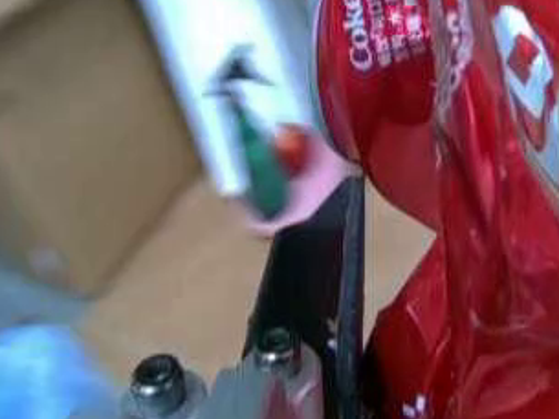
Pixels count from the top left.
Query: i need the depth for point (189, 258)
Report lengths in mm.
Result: Around 1123 millimetres.
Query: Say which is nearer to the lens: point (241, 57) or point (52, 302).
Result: Point (241, 57).
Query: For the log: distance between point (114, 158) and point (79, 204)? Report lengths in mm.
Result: Around 91 millimetres.
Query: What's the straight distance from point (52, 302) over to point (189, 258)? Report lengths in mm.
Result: Around 322 millimetres.
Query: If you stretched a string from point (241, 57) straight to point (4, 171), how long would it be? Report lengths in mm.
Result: Around 418 millimetres.
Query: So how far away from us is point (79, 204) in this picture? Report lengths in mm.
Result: Around 1149 millimetres.
